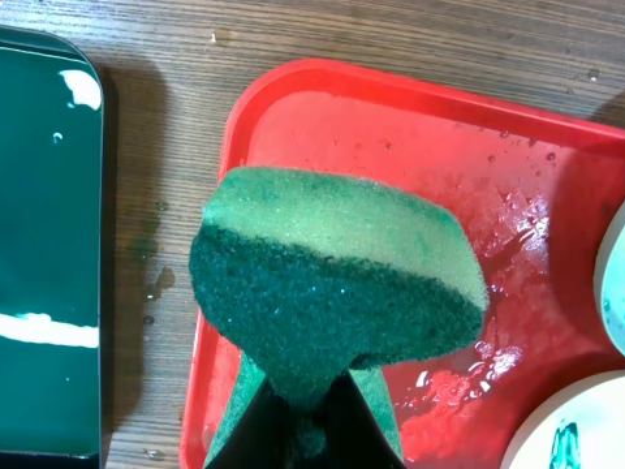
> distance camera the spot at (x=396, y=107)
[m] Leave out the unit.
0.233
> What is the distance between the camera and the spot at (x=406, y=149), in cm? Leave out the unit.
24.2
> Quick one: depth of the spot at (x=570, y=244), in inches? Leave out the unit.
10.6
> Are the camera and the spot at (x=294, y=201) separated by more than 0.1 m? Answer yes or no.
No
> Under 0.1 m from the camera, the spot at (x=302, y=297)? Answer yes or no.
Yes
